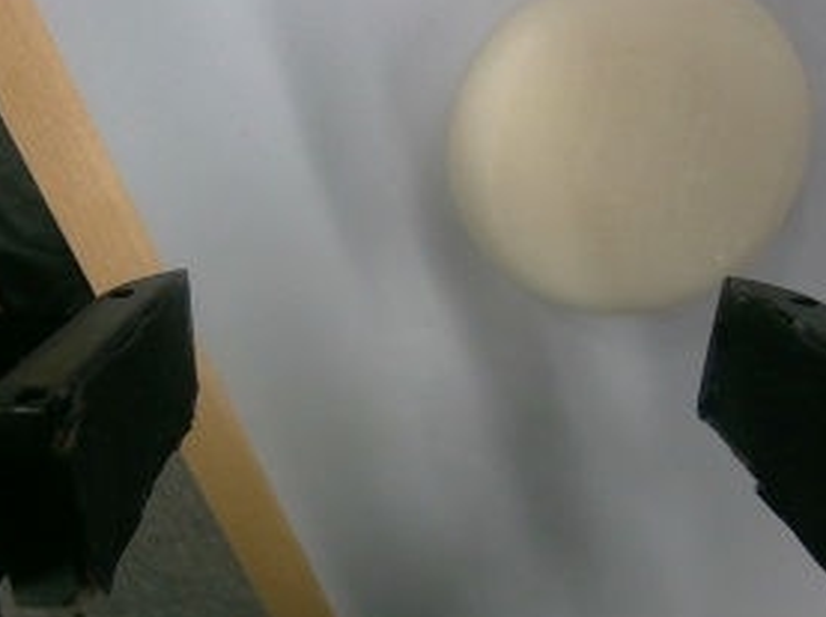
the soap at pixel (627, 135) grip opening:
6.2 cm.
